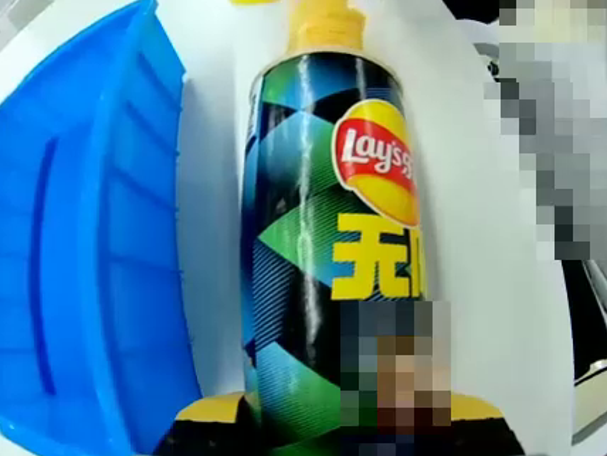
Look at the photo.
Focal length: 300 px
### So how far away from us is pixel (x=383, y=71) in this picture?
I'd estimate 101 mm.

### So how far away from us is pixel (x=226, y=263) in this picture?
I'd estimate 150 mm.

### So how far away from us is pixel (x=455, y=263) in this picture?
I'd estimate 137 mm.

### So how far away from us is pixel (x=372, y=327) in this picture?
I'd estimate 74 mm.

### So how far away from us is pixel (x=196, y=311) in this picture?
I'd estimate 146 mm.

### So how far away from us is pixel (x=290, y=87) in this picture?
I'd estimate 96 mm.

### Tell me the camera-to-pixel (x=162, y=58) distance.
I'd estimate 149 mm.

